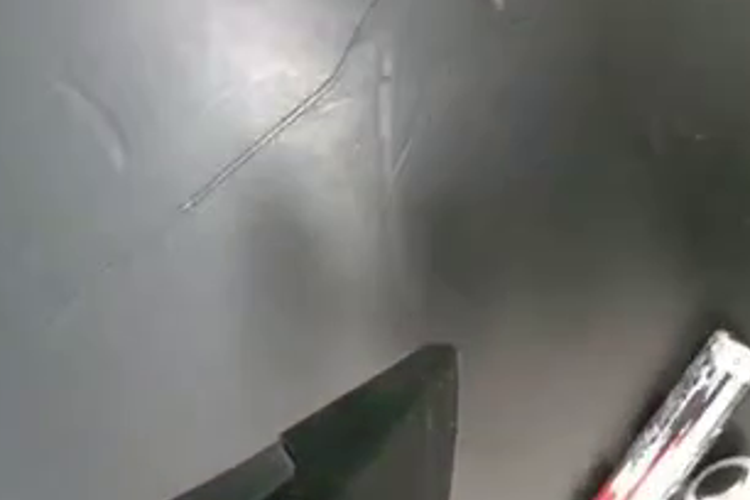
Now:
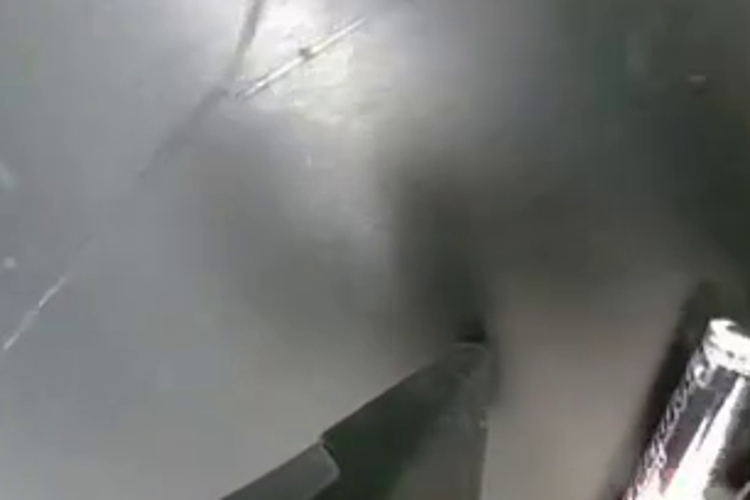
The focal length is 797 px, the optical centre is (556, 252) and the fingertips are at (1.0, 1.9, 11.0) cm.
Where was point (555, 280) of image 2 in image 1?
[551, 295]
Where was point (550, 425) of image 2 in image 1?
[542, 411]
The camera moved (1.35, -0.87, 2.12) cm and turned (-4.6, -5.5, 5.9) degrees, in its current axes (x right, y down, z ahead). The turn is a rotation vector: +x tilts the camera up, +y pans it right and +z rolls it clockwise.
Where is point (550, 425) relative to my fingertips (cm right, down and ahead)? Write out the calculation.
In image 1: (542, 411)
Lens distortion: small
With the camera's turn undone = (542, 411) rotated by (4.6, 5.5, -5.9) degrees = (631, 343)
Shift in y = 343 - 425 = -82 px
Pixels from centre = 343 - 252 = 91 px
Depth = (focal length × move down - pixels from centre × move ahead) / shift = (797 × (-0.87) - 91 × 2.12) / (-82) = (-693.39 - 192.92) / (-82) = -886.31 / (-82) = 10.8 cm
Right of the camera = (x - centre x) × depth / focal length = (550 - 556) × 10.8 / 797 = -0.1 cm
Down from the camera = (y - centre y) × depth / focal length = (425 - 252) × 10.8 / 797 = 2.3 cm
Offset = (right, down, depth) - fingertips = (-0.1, 2.3, 10.8) - (1.0, 1.9, 11.0) = (-1.1, 0.4, -0.2) cm
If I closed now, would that point be between the fingertips? yes
